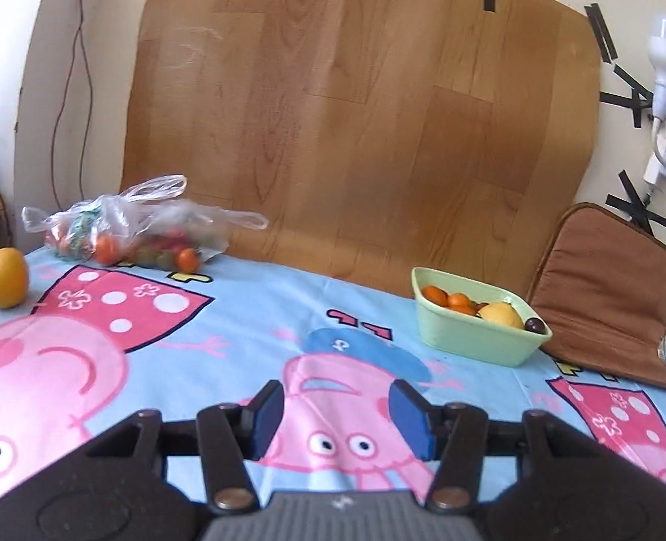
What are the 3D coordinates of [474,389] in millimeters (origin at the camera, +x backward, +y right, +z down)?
(-324, 138, 114)

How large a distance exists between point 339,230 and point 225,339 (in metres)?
0.288

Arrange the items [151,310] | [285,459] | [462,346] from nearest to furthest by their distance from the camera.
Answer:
1. [285,459]
2. [151,310]
3. [462,346]

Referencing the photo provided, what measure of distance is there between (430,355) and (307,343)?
0.430 ft

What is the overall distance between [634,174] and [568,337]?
30.7 centimetres

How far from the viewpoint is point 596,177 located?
1.539ft

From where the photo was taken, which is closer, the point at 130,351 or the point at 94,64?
the point at 130,351

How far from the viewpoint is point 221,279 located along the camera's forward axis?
442 millimetres

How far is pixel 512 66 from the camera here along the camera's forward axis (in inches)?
16.63

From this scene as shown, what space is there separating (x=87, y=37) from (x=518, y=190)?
78.8 cm

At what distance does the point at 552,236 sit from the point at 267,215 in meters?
0.452

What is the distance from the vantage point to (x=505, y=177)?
18.96 inches

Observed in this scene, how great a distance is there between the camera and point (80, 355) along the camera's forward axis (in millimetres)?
246

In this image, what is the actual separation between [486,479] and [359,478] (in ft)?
0.312

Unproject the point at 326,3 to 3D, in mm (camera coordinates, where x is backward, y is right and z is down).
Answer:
(-430, -12, -391)

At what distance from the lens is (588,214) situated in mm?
479

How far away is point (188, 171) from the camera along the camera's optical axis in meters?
0.556

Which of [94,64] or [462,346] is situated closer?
[462,346]

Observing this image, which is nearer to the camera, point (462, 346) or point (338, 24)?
point (462, 346)

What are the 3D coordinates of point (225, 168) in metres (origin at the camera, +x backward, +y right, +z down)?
(-0.547, -0.169, -0.163)

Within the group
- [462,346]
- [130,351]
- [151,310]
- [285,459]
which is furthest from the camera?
[462,346]

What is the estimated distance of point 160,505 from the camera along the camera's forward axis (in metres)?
0.050

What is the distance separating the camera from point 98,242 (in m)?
0.390
